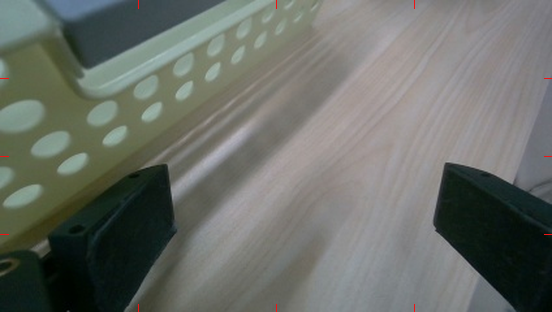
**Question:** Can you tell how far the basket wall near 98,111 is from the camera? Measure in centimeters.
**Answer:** 8.2 centimeters

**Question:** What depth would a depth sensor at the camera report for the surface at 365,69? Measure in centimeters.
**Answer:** 17.3 centimeters

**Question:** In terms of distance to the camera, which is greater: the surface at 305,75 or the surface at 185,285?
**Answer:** The surface at 305,75

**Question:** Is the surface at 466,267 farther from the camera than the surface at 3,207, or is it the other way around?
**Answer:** The surface at 466,267

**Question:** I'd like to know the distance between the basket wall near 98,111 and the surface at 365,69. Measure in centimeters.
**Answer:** 14.6 centimeters

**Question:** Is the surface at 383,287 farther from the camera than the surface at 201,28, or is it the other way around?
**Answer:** The surface at 383,287

